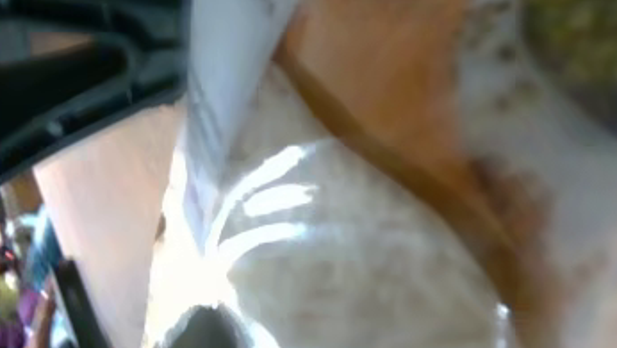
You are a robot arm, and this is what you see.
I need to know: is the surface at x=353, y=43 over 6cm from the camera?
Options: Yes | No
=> Yes
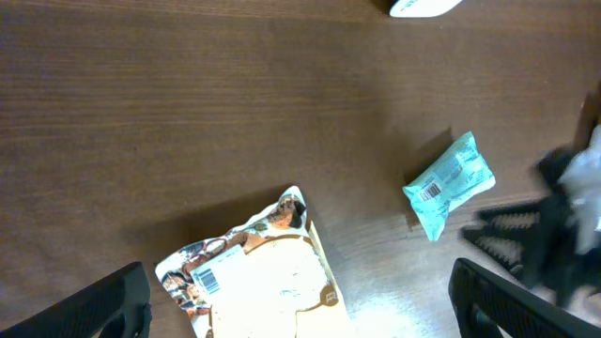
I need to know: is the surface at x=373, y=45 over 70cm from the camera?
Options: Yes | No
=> No
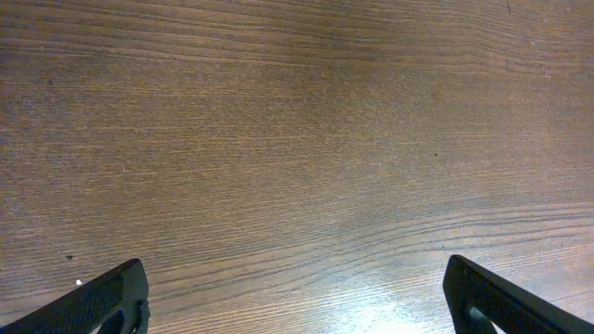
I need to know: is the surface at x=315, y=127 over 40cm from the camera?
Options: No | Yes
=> No
